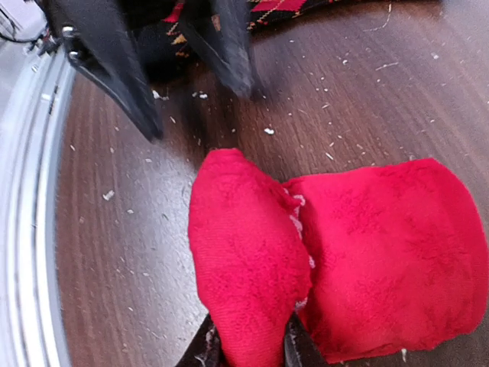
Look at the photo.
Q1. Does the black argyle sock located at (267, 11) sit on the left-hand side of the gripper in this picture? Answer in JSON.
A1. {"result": false}

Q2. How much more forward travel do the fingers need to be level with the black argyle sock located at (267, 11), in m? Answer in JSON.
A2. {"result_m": 0.131}

